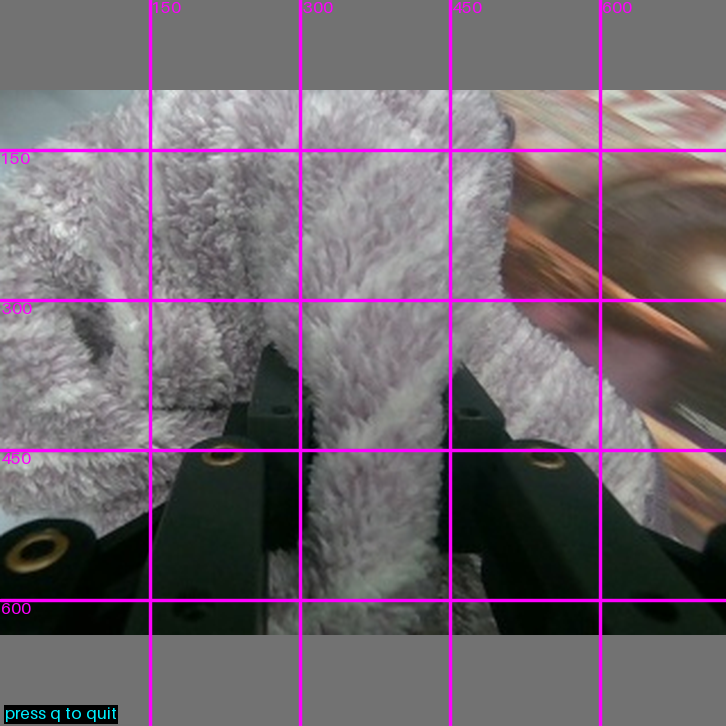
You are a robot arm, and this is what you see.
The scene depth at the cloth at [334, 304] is 0.080 meters.
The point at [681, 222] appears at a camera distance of 0.170 meters.
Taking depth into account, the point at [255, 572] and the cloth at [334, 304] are 0.044 meters apart.
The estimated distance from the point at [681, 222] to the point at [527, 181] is 0.050 meters.
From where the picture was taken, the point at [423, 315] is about 0.082 meters away.
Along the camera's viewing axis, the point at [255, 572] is 0.049 meters out.
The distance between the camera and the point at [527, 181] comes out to 0.174 meters.
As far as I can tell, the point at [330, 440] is 0.076 meters from the camera.
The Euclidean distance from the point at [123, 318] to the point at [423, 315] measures 0.057 meters.
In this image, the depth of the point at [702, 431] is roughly 0.131 meters.
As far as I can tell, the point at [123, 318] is 0.092 meters from the camera.
